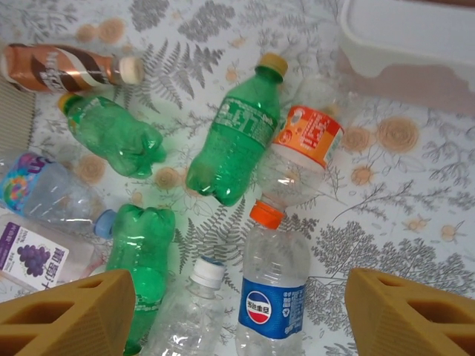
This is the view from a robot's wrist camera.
> If a spotlight sweeping sideways lit the green bottle at 243,127 first and then the brown bottle at 60,68, which way was it moving, right or left?
[a] left
[b] right
a
> To switch this shot from landscape to portrait, suppose you rotate it a quarter turn to the right, clockwise. Would the brown bottle at 60,68 then sit below or above the green bottle at 243,127?
[a] above
[b] below
a
